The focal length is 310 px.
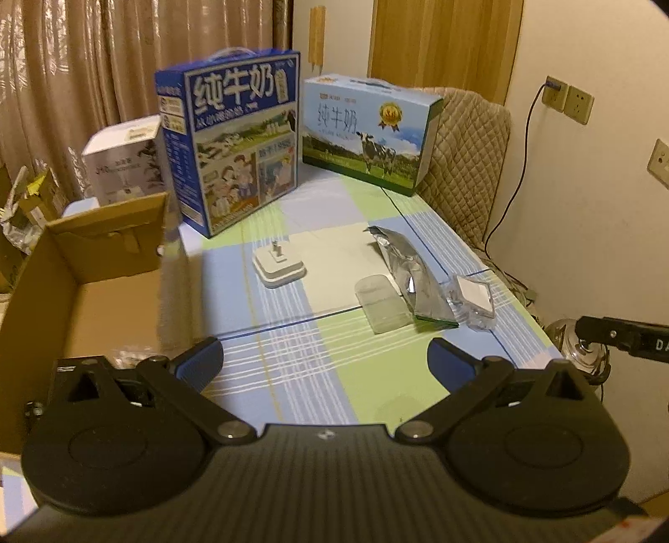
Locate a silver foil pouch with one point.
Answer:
[412, 277]

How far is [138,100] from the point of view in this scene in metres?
1.122

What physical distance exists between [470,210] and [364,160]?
0.507m

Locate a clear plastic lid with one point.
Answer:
(381, 303)

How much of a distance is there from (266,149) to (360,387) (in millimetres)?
404

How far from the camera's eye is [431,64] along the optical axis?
654mm

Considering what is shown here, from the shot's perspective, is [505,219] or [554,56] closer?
[554,56]

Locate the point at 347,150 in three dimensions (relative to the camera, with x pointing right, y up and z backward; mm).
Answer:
(46, 243, -637)

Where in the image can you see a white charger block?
(279, 264)

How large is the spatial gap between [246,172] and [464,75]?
2.221 feet

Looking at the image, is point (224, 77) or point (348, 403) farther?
point (224, 77)

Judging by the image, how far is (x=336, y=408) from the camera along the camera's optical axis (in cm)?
31.0

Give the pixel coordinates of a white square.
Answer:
(474, 298)

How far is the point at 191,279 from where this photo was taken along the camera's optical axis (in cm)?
43.4

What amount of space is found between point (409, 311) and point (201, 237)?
1.168ft

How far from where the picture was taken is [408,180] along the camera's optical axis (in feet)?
1.983

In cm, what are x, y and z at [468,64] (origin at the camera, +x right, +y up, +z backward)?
(39.7, 56.1, -67.4)

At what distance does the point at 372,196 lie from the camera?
620 millimetres

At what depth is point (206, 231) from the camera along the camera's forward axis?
48.8 centimetres

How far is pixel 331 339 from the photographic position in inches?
14.87

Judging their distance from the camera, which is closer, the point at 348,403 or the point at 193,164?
the point at 348,403

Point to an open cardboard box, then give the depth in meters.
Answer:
[83,267], 0.382 meters

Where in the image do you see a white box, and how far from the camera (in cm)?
(125, 159), 39.3 cm
